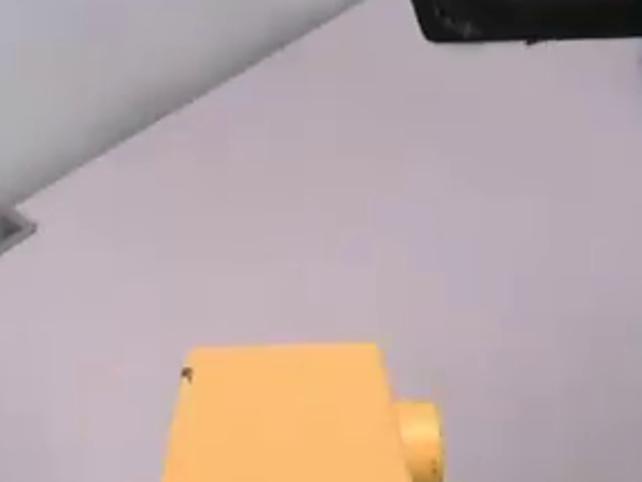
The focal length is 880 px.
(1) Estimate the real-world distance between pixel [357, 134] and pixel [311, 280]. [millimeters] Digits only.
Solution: 127
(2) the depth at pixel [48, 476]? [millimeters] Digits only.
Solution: 354
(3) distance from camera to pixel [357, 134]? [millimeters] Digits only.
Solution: 524
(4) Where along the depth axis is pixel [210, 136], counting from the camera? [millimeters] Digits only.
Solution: 539
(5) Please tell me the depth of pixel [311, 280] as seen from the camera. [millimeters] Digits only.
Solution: 431
